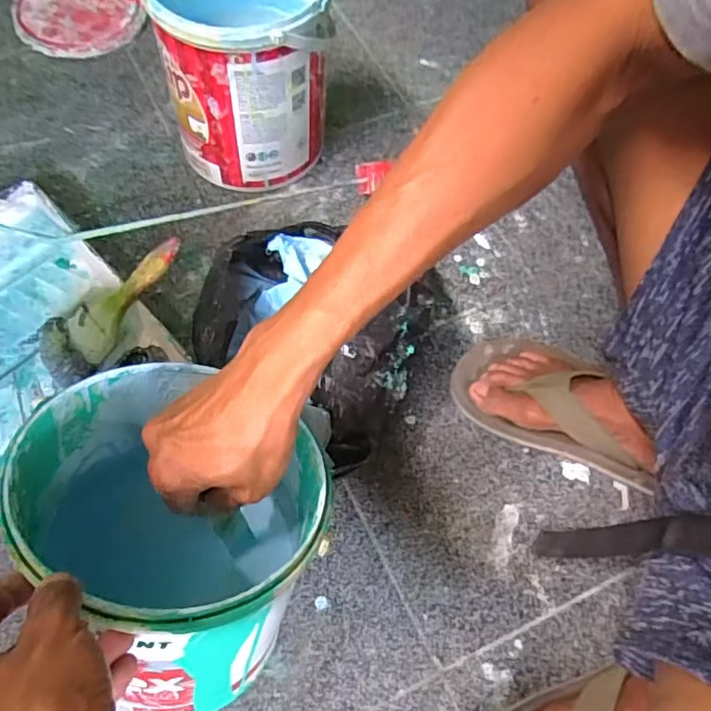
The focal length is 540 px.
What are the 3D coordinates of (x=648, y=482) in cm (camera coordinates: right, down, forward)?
(27.7, 12.6, 52.5)

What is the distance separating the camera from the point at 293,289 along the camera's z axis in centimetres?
51.0

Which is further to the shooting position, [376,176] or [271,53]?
[376,176]

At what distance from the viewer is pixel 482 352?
581 millimetres

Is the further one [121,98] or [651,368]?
[121,98]

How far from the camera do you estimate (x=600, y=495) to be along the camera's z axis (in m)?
0.54

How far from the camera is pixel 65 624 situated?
18.3cm

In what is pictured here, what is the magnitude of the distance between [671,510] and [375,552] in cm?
24.5

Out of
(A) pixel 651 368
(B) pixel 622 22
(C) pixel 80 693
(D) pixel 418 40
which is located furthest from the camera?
(D) pixel 418 40

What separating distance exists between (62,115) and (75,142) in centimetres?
5.7

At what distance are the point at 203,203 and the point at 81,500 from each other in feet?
1.38

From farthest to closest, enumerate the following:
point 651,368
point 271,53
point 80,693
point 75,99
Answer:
point 75,99 > point 271,53 > point 651,368 > point 80,693

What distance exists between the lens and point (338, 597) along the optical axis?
0.47m

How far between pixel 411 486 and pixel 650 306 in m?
0.26

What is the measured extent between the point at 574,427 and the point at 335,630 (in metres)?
0.29

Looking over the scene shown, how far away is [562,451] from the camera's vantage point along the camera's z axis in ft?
1.76

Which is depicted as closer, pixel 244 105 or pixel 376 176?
pixel 244 105

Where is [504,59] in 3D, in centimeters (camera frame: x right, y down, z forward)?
(6.6, -12.9, 27.1)

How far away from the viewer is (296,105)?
613 millimetres

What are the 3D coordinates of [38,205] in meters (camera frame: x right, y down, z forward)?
(-0.341, -0.155, 0.589)

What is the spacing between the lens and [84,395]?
33.9 cm

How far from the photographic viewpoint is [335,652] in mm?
444

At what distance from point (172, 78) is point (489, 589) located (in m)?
0.60
